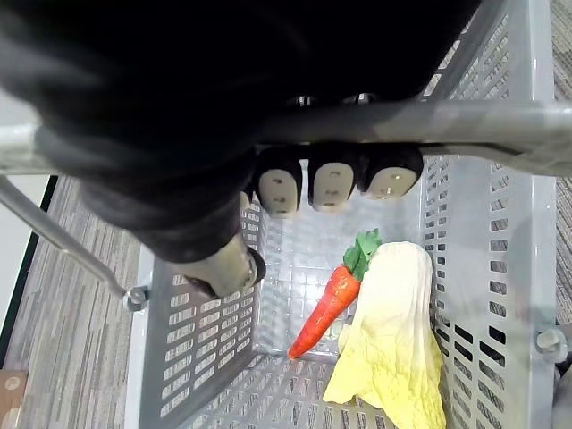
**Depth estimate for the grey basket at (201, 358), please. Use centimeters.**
25cm

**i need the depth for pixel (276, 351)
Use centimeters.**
35cm

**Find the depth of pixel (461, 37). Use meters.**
0.21m

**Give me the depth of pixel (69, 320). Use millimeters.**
1057mm

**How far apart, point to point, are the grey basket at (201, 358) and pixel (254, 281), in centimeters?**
18cm

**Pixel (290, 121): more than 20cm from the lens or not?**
no

